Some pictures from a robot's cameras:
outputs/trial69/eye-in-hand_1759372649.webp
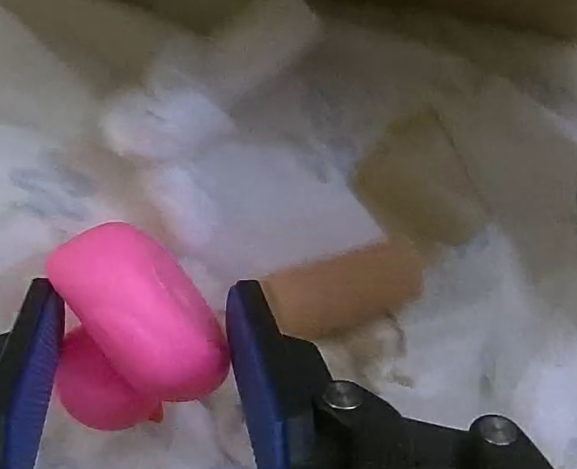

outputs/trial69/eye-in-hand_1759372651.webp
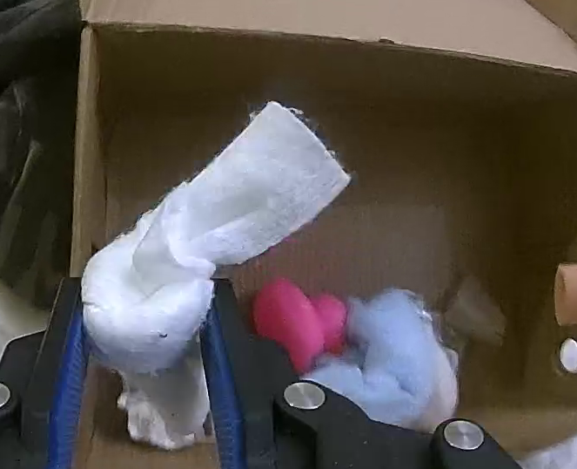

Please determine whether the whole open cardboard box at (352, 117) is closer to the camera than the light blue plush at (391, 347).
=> Nope.
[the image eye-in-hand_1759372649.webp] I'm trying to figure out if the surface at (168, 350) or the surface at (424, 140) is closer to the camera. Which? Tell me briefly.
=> That would be the surface at (168, 350).
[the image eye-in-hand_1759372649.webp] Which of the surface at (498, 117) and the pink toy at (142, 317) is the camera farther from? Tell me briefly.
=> That would be the surface at (498, 117).
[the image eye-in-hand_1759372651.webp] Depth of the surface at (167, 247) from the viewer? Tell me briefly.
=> Estimated at 10.7 centimeters.
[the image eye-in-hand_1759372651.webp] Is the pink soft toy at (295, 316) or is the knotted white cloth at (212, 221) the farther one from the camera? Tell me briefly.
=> The pink soft toy, by depth.
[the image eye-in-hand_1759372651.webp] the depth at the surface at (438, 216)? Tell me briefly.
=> That's 33.4 centimeters.
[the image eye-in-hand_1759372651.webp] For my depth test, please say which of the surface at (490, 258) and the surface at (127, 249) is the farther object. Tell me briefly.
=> I think the surface at (490, 258).
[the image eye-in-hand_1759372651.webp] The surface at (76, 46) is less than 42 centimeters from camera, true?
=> Yep.
